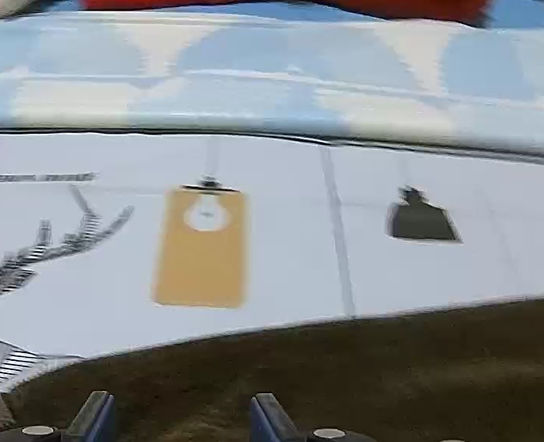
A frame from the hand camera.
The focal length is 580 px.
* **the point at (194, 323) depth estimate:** 32 cm
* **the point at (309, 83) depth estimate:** 50 cm
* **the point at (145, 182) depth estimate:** 40 cm
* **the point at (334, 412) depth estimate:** 29 cm
